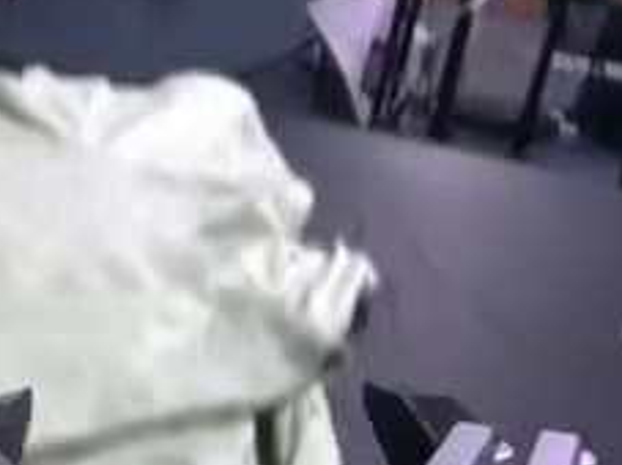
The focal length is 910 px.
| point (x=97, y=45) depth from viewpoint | 374.2cm |
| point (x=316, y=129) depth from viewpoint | 59.8cm |
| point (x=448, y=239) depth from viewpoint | 48.8cm |
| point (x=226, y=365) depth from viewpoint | 28.8cm |
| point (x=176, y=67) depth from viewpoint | 365.8cm |
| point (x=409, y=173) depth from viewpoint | 56.1cm |
